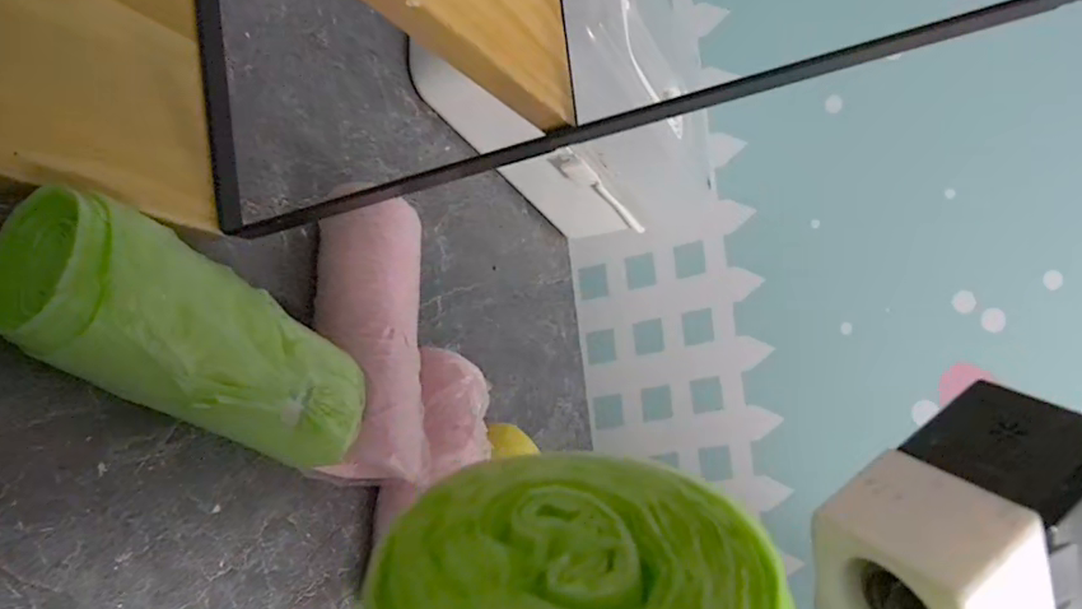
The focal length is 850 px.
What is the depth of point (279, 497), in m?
0.378
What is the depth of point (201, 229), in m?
0.349
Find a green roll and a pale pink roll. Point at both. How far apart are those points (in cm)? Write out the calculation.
Green roll: at (102, 297), depth ≈ 26.5 cm
Pale pink roll: at (373, 238), depth ≈ 41.7 cm
Offset across the image ≈ 5.8 cm
Depth offset = 41.7 − 26.5 = 15.2 cm
Distance = √(offset across the image² + depth offset²) = √(5.8² + 15.2²) = 16.3 cm
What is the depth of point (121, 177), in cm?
31.6
